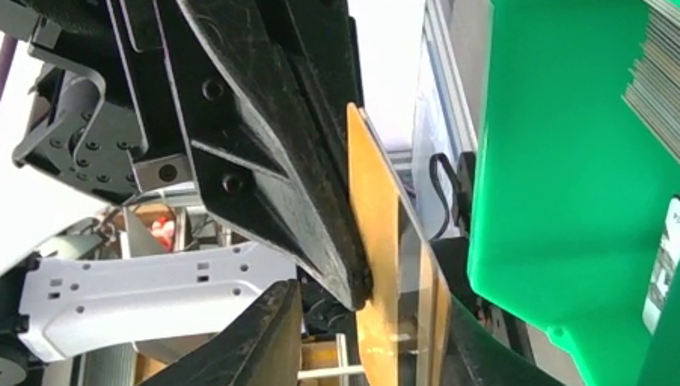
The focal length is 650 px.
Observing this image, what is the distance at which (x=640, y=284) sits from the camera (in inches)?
8.84

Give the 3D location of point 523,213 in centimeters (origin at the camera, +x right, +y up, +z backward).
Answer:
(6.0, -0.7, -20.8)

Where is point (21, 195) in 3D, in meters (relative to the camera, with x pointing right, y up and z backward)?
(-0.159, -0.001, -0.335)

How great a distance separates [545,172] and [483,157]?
0.02 metres

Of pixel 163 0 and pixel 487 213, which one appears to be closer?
pixel 163 0

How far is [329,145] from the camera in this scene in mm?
158

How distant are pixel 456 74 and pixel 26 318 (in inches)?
15.33

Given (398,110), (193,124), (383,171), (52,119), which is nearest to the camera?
(383,171)

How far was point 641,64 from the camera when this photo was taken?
168 millimetres

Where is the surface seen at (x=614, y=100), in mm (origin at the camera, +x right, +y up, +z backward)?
(79, 27, -185)

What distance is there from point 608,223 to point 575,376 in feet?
0.54

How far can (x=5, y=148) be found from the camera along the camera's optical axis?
32.1cm

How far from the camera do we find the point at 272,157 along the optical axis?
17.1 cm

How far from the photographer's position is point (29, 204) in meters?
0.34

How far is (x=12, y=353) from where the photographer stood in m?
0.45

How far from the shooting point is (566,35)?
0.571ft

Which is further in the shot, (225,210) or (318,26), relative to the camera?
(225,210)

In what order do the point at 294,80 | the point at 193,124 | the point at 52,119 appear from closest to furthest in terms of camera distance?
the point at 294,80 → the point at 193,124 → the point at 52,119

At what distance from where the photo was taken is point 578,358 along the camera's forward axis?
226 mm

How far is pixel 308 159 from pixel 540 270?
107 millimetres

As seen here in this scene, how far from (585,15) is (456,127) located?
419mm

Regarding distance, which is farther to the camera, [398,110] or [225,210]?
[398,110]

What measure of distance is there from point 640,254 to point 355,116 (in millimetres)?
130
